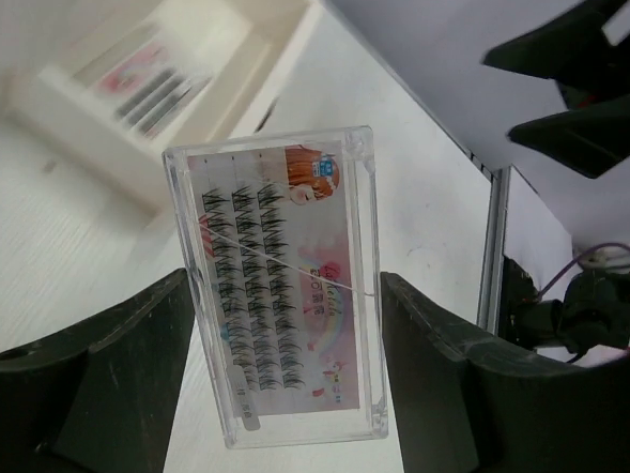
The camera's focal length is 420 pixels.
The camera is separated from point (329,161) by 12.1 centimeters.
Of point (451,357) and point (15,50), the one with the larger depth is point (15,50).
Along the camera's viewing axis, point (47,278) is 25.6 centimeters out.
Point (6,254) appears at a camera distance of 24.6 centimeters.
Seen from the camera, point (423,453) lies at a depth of 9.4 centimeters.
